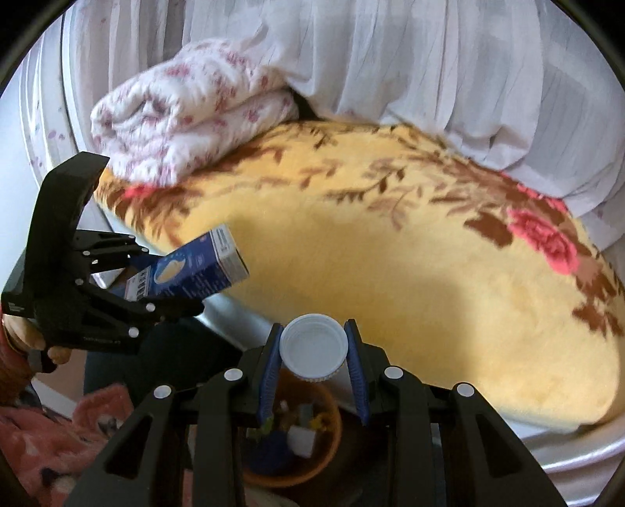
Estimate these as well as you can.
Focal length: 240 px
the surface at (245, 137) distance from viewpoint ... 53.7 cm
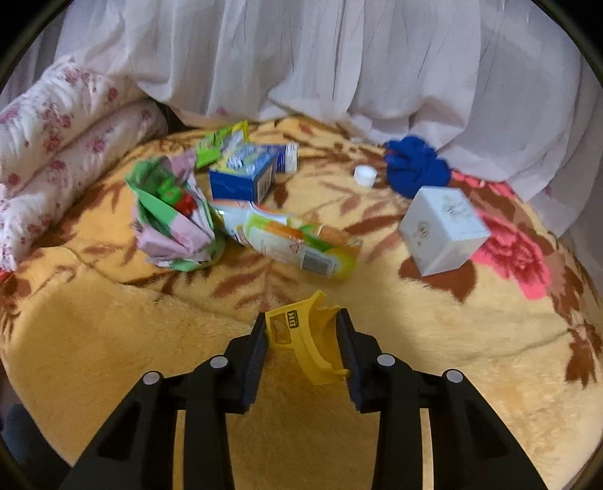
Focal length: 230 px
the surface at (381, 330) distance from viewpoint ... 16.3 cm
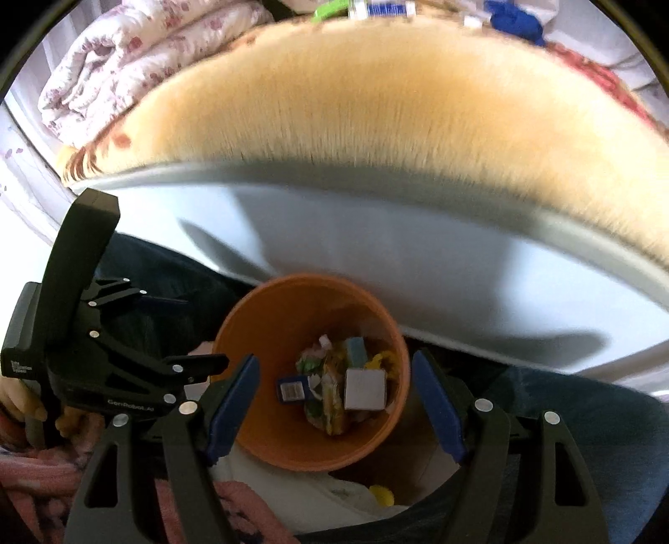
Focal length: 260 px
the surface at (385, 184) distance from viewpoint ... 12.2 cm
